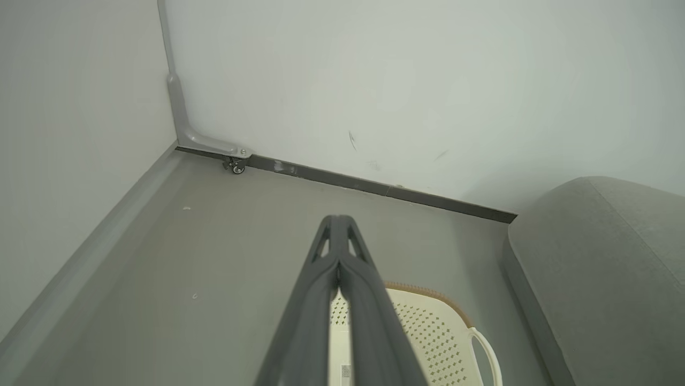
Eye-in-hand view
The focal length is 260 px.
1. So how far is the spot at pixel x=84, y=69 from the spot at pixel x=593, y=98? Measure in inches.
43.6 inches
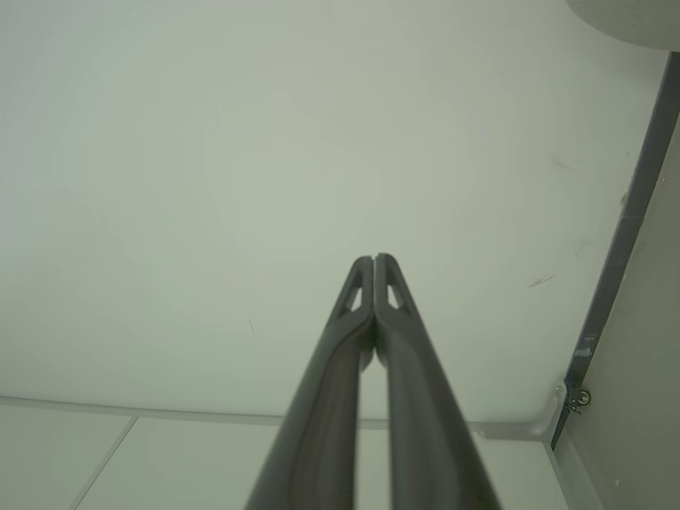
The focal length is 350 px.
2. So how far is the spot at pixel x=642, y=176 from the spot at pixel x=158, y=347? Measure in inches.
46.8 inches
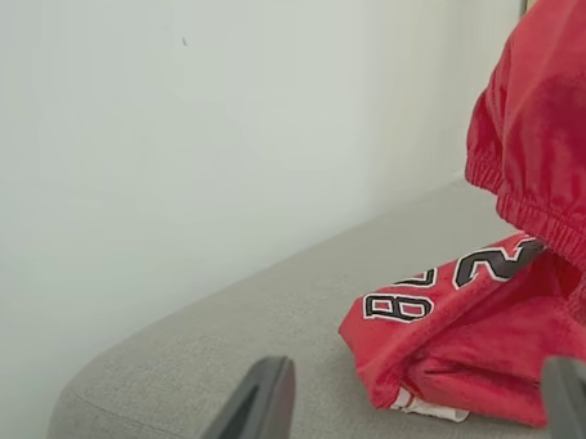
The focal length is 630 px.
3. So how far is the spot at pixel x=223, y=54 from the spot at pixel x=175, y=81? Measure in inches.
3.8 inches
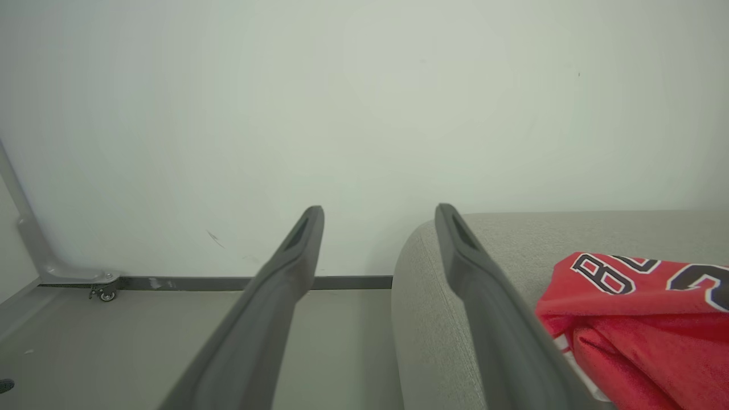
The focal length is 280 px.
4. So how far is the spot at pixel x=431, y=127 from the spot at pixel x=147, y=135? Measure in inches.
26.3 inches
